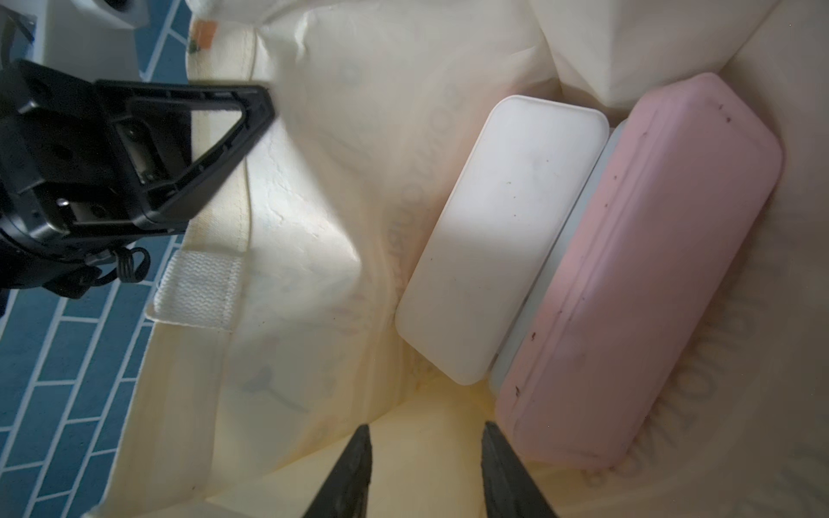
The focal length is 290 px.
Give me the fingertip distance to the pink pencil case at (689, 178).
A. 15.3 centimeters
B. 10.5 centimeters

A.

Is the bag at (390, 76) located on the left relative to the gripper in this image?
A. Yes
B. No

A.

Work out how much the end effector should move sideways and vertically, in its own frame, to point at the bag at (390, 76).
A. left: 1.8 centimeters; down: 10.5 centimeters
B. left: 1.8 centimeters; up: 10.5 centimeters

B.

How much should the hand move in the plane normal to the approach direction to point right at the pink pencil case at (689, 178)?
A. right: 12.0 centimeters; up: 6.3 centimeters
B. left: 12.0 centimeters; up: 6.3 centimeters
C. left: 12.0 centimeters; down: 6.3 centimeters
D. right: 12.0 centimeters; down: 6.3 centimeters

A.

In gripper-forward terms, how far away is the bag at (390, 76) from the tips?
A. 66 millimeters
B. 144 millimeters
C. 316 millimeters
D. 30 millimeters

B.

